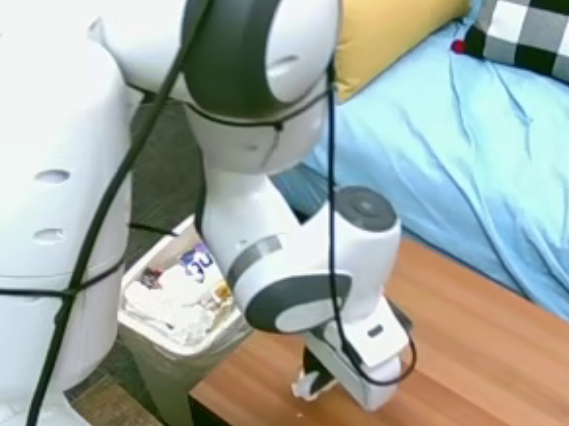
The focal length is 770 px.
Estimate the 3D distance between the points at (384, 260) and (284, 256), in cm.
11.3
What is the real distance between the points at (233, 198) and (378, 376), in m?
0.257
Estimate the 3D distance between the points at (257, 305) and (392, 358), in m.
0.201
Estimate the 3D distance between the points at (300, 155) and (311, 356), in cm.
43.2
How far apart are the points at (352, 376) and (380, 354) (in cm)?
6.6
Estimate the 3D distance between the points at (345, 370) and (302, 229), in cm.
21.8
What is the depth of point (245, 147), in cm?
56.3
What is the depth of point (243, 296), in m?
0.752
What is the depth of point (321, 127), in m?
0.572
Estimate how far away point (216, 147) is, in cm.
58.8
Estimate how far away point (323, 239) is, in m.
0.743
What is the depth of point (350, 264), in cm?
76.4
